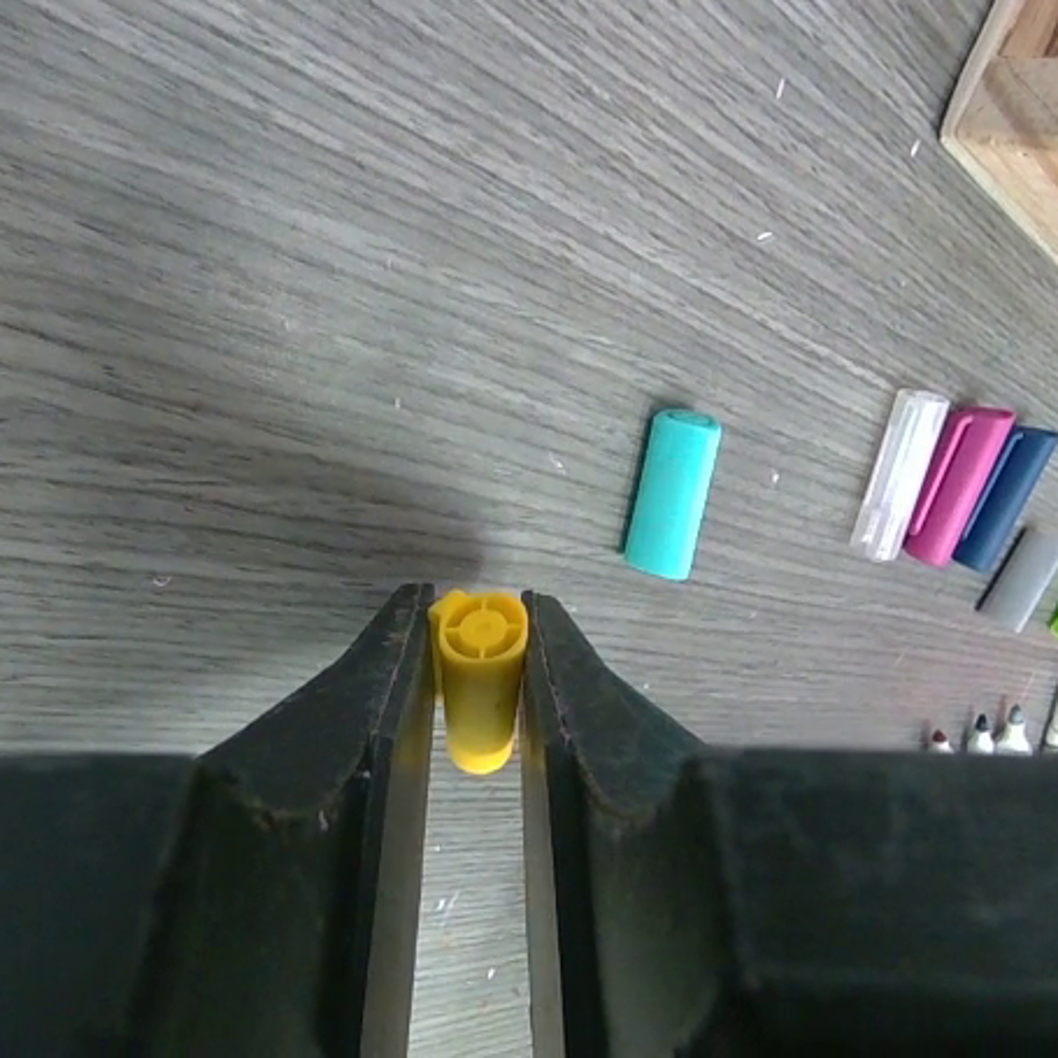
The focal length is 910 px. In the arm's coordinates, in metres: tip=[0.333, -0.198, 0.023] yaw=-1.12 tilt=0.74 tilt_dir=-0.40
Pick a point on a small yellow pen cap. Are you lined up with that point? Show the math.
Small yellow pen cap: at (480, 628)
Spot straight below the gripper: (442, 585)
Gap right in the picture ≈ -0.011 m, after correcting for the viewing angle (in raw pixels, the point is right of the landing spot)
Gap up in the picture ≈ 0.009 m, after correcting for the viewing angle (in raw pixels, the point is below the landing spot)
Picture right, in the arm's axes = (cos(yaw), sin(yaw)) = (cos(-1.12), sin(-1.12)) = (0.436, -0.900)
Picture up, in the arm's axes = (-sin(yaw), cos(yaw)) = (0.900, 0.436)
Move = gap right · picture right + gap up · picture up = -0.011 · (0.436, -0.900) + 0.009 · (0.900, 0.436) = (0.003, 0.014) m
New position = tip + move = (0.333, -0.198) + (0.003, 0.014) = (0.336, -0.184) m
Length of the move = √(0.003² + 0.014²) = 0.014 m
Lined up (within 0.02 m)? 0.014 < 0.02, so yes
